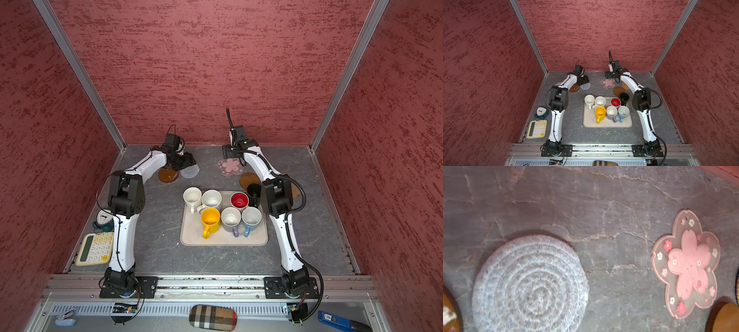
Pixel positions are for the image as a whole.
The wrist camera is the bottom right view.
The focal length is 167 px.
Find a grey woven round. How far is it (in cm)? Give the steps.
Location: (530, 295)
Endpoints: (472, 293), (588, 298)
Apparent span = sqrt((588 - 472)^2 + (298 - 293)^2) = 116 px
Real span ≈ 10.5 cm
Distance = focal length * real span / apparent span = 167 * 10.5 / 116 = 15.1 cm
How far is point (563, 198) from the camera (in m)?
0.177
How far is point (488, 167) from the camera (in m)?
0.147
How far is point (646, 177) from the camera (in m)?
0.227
